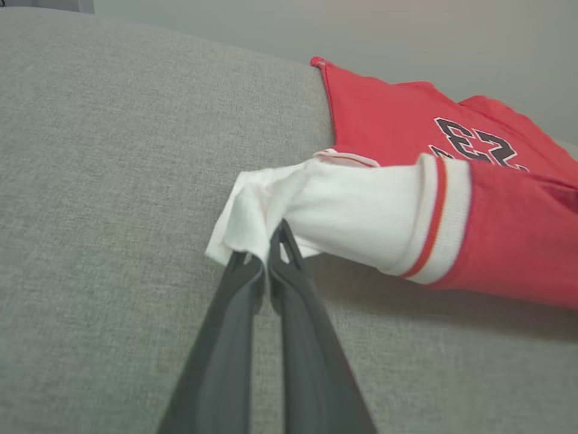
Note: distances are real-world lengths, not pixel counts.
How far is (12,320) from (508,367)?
237mm

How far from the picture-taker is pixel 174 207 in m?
0.155

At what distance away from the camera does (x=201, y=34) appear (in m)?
0.511

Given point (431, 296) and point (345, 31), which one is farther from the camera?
point (345, 31)

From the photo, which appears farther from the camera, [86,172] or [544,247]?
[86,172]

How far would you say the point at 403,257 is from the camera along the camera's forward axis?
0.371 feet

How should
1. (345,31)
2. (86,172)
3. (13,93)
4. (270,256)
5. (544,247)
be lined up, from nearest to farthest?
(270,256), (544,247), (86,172), (13,93), (345,31)

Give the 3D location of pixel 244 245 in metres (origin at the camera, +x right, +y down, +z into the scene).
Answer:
(-0.013, 0.008, 0.082)

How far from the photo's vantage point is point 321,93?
28.5cm

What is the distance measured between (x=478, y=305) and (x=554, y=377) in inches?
2.05

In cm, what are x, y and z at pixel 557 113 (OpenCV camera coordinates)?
(56.2, -21.9, 64.9)

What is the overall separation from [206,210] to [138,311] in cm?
6.2

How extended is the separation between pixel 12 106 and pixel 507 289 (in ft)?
0.955

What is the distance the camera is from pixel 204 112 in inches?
8.28

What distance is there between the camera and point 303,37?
0.522 meters

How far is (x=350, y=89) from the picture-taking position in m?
0.304

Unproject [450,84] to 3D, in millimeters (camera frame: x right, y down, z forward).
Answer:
(317, -261, 599)

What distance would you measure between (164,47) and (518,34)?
23.77 inches

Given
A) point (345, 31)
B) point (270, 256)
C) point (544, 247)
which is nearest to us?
point (270, 256)

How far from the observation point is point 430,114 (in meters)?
0.335

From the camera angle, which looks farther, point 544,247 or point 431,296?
point 431,296

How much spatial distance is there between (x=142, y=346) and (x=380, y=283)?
12.3 cm

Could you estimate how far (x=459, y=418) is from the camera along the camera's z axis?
0.143 meters
